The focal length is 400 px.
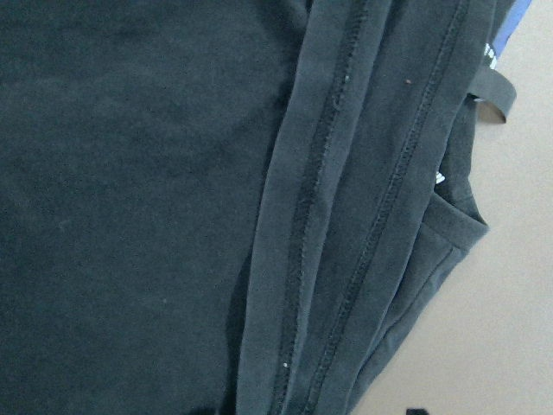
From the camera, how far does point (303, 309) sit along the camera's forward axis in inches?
6.58

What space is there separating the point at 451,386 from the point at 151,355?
158 mm

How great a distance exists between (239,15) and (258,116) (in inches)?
1.69

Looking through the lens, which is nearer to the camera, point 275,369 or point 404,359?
point 275,369

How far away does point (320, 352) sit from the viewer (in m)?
0.178

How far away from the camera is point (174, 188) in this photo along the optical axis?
0.521 ft

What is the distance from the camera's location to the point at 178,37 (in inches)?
6.33

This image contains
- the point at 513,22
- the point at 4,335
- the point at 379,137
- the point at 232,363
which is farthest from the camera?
the point at 513,22

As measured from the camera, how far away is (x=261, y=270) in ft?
0.546

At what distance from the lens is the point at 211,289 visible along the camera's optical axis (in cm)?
16.2

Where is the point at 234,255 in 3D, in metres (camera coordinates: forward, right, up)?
(0.166, -0.018, -0.021)

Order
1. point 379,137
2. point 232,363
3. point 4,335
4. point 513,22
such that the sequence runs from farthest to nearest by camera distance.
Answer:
point 513,22
point 379,137
point 232,363
point 4,335

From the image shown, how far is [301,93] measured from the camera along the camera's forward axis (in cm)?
16.9

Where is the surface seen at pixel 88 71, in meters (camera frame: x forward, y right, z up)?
(0.150, -0.071, 0.051)

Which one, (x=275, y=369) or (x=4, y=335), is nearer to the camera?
(x=4, y=335)

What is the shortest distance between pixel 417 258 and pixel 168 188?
11.8 cm

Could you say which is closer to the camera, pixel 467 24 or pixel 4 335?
pixel 4 335

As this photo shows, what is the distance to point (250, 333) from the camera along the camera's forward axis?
0.164m

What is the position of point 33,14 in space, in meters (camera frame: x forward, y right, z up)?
(0.146, -0.090, 0.070)

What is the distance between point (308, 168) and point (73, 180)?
0.093 m

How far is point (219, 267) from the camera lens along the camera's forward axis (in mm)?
164

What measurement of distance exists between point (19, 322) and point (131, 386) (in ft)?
0.149

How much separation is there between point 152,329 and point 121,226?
41 millimetres
